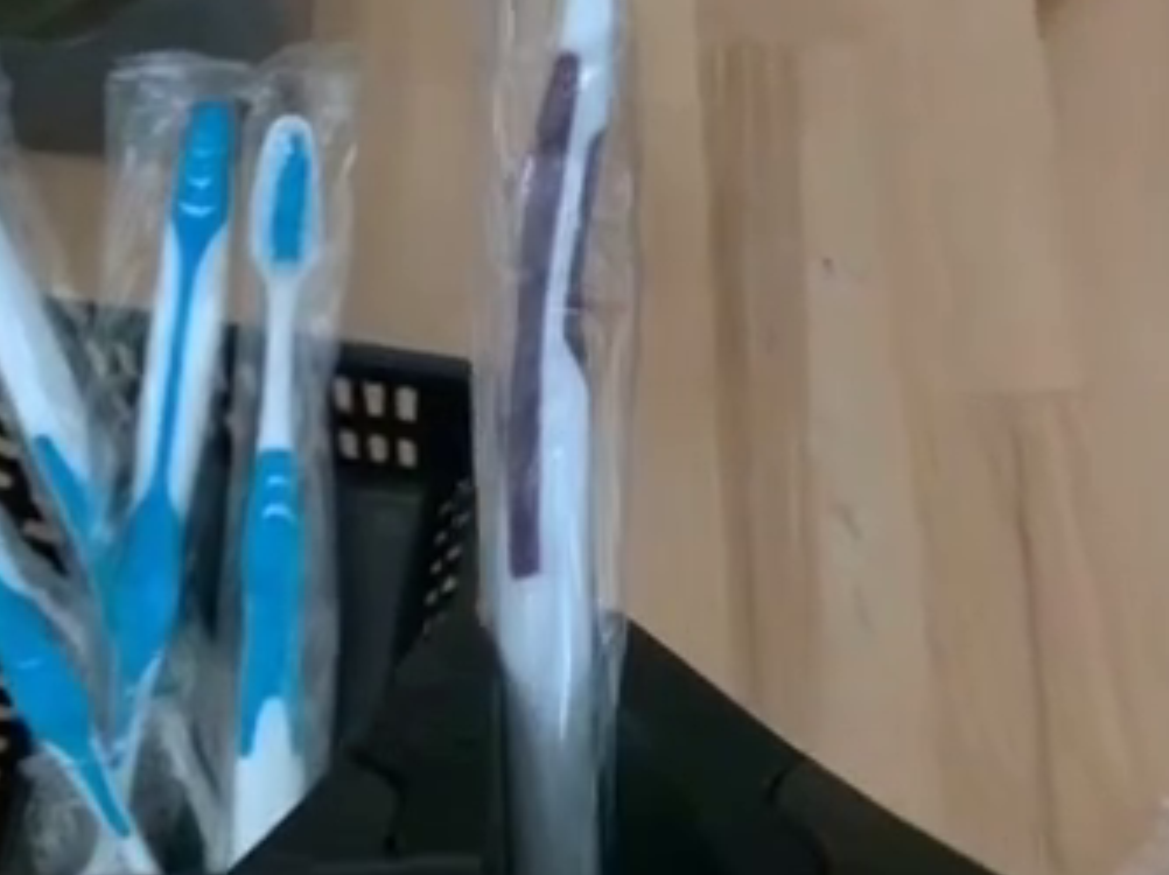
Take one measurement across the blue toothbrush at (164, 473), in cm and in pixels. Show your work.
Real span ≈ 13.1 cm
Opposite edges: (120, 767), (221, 103)
Apparent span = √((221 − 120)² + (767 − 103)²) = 672 px
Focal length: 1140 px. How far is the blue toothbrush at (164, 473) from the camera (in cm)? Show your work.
Distance from the camera = focal length × real span ÷ apparent span = 1140 × 13.1 ÷ 672 = 22.2 cm
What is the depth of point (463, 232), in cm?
29.4
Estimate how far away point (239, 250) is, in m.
0.222
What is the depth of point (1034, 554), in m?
0.270
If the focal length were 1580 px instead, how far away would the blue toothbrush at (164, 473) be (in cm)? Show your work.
Distance from the camera = focal length × real span ÷ apparent span = 1580 × 13.1 ÷ 672 = 30.8 cm
